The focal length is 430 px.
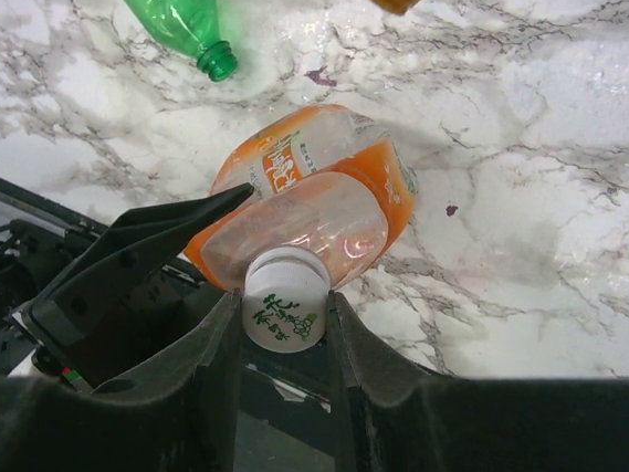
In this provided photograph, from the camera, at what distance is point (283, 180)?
221 millimetres

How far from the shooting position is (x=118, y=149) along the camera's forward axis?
45.0 cm

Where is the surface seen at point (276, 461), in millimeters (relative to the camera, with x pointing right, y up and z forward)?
(-42, -255, 480)

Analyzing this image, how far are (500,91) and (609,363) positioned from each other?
0.714 ft

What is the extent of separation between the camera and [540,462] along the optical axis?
0.03 metres

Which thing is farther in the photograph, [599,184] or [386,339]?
[386,339]

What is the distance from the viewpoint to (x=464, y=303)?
13.93 inches

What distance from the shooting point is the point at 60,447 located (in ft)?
0.13

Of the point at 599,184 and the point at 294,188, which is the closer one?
the point at 294,188

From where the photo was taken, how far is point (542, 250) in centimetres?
32.1

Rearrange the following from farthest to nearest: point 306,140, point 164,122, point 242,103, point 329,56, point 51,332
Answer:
point 164,122, point 242,103, point 329,56, point 306,140, point 51,332

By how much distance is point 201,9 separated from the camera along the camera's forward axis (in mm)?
334

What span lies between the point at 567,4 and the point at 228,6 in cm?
25.2

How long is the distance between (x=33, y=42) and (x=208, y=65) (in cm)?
25.2

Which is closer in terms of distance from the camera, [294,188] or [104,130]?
[294,188]

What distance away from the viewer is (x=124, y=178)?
1.503ft

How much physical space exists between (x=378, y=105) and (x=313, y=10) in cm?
9.0

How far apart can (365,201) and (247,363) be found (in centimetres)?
32.3

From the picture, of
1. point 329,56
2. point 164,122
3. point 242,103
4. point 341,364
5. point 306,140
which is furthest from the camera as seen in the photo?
point 164,122

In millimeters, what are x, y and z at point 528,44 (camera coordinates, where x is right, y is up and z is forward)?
(143, 127, 291)

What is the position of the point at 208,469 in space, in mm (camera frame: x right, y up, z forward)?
(-20, -44, 80)

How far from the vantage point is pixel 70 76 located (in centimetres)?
44.9

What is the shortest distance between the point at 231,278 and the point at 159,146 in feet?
0.93
